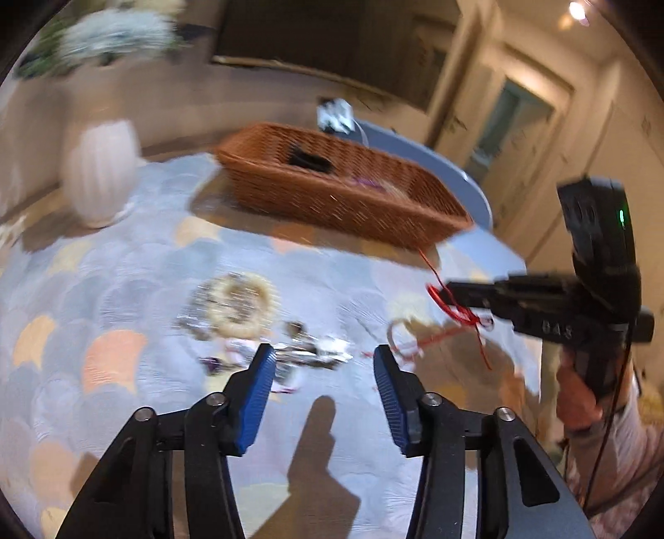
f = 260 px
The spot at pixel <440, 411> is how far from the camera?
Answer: Approx. 2.7 in
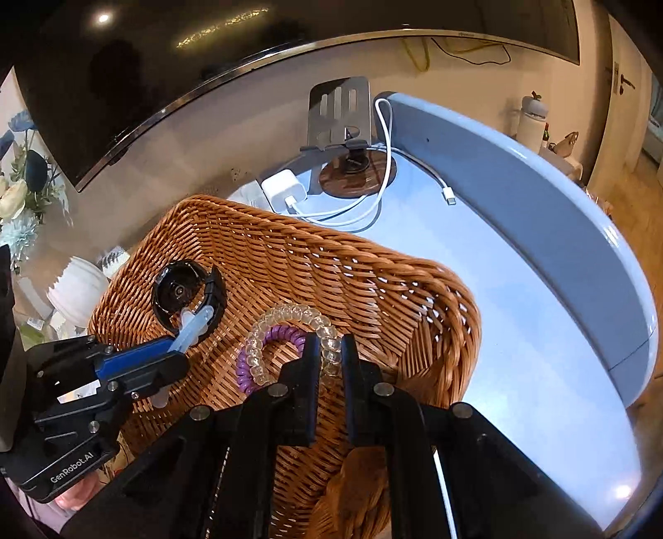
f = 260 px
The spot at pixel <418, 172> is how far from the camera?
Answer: Approx. 10.6 in
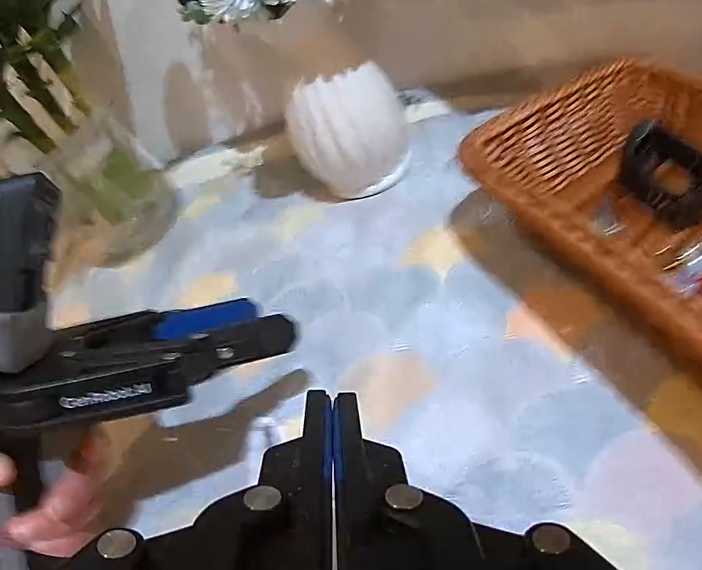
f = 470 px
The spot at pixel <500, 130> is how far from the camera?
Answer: Approx. 10.6 in
